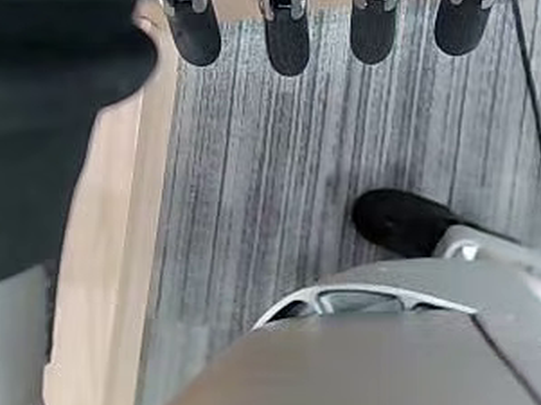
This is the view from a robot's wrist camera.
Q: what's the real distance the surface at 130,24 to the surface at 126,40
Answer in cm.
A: 0.2 centimetres
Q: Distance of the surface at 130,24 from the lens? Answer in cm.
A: 6.5 centimetres
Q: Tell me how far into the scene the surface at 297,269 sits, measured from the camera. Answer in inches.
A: 25.4 inches
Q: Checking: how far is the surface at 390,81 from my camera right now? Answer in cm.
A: 62.3 centimetres
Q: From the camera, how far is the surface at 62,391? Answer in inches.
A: 25.7 inches
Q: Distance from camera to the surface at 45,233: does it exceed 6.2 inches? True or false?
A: False
